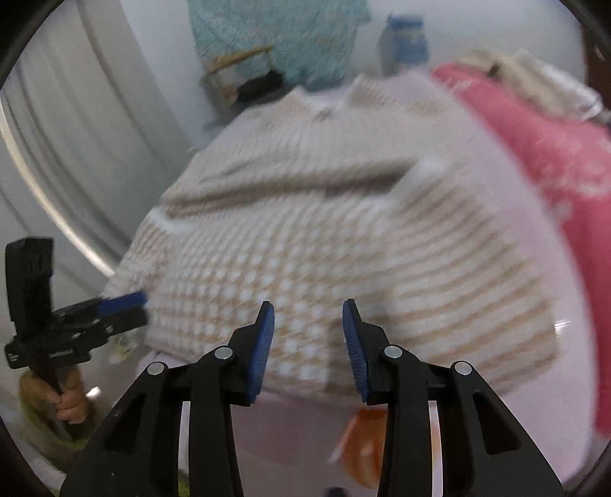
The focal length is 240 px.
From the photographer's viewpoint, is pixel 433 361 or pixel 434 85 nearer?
pixel 433 361

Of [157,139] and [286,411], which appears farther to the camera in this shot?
[157,139]

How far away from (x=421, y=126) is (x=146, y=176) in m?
1.602

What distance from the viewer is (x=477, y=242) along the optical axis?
133 millimetres

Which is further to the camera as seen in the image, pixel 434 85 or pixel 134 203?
pixel 134 203

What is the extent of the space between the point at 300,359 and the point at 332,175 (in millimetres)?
156

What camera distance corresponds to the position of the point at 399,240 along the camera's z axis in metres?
0.160

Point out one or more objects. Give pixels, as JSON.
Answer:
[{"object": "curtain", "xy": [76, 134]}]

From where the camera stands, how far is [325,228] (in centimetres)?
18.1

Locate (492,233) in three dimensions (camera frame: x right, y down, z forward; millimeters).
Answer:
(124, -11, 127)

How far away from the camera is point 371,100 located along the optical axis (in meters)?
0.324

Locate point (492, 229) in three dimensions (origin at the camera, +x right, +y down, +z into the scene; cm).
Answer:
(12.6, -1.4, 12.8)

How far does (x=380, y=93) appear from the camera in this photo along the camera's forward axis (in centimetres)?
31.8

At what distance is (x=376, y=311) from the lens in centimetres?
13.2

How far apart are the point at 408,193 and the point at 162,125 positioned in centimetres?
172.0

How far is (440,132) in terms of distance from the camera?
0.215 metres

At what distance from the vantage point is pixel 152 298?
0.676 feet

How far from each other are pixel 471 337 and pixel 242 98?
1.392 metres
